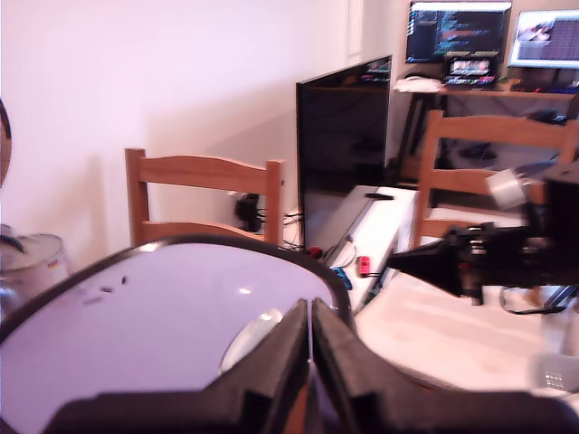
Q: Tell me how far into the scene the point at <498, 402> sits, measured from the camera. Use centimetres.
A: 5.4 cm
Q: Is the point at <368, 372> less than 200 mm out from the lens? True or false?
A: True
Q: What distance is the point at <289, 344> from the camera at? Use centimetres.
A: 9.9 cm
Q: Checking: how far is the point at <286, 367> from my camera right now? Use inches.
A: 3.5 in
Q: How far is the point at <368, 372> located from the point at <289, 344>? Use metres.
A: 0.022 m
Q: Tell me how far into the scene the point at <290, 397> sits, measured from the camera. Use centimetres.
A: 9.2 cm
